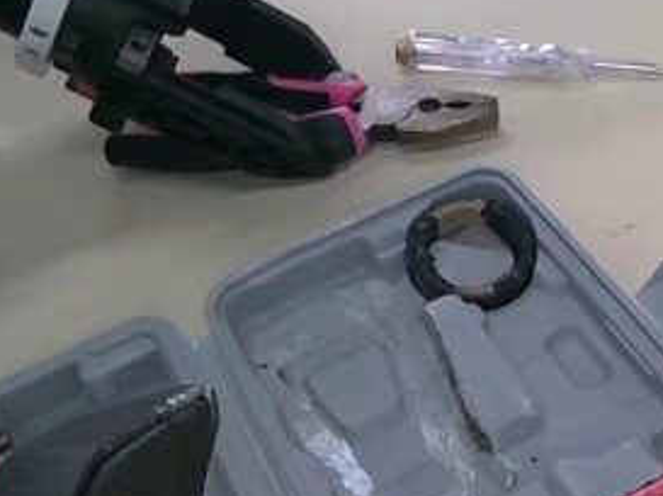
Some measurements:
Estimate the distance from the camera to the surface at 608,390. Looks like 27.7 cm.
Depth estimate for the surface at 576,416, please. The depth is 27.4 cm.
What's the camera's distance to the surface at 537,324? 29.8 cm, roughly.
